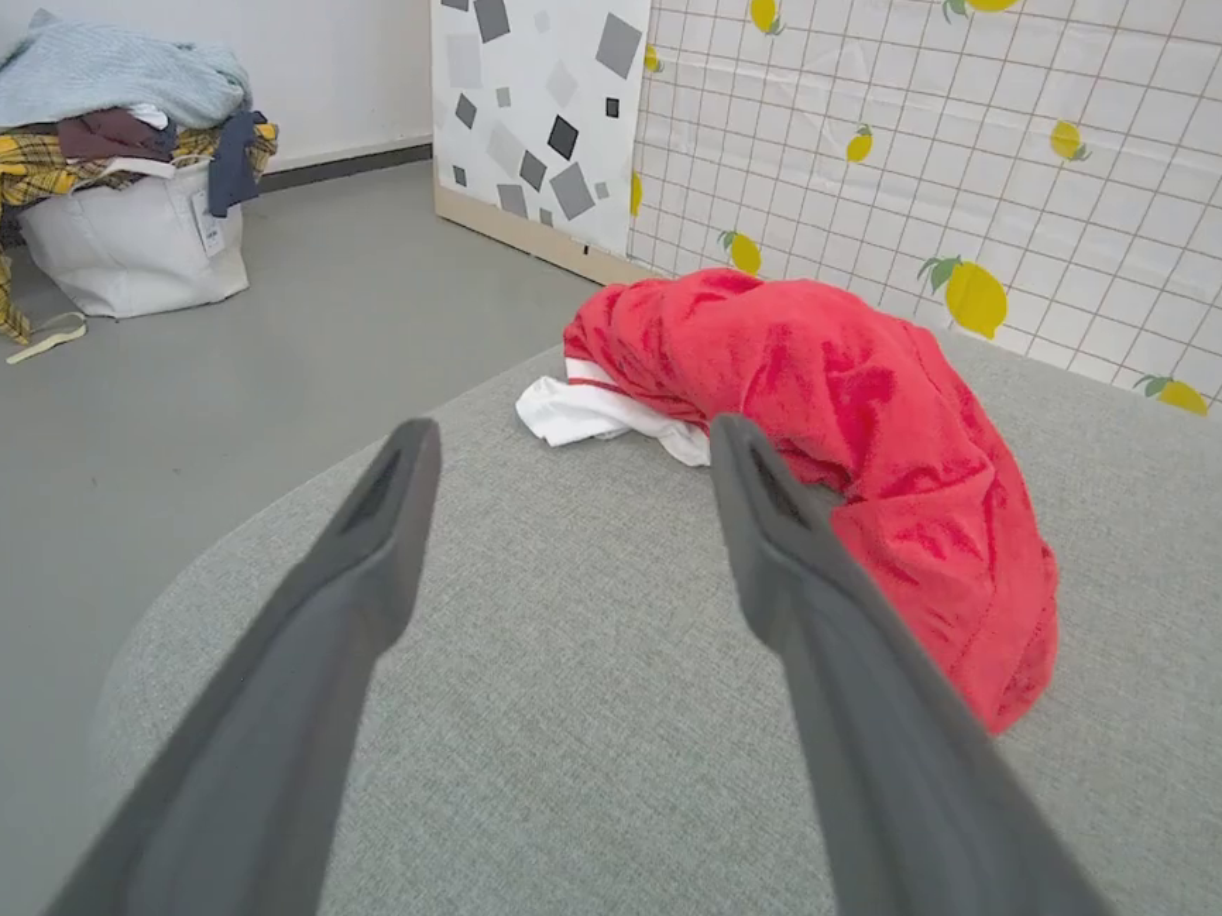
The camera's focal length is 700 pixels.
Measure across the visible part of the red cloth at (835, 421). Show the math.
True size ≈ 20.2 cm
Edges: (676, 280), (1056, 617)
Size in pixels = sqrt((1056 - 676)^2 + (617 - 280)^2) = 508 px
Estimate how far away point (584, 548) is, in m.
0.291
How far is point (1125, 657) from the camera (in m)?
0.246
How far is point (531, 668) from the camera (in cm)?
24.5
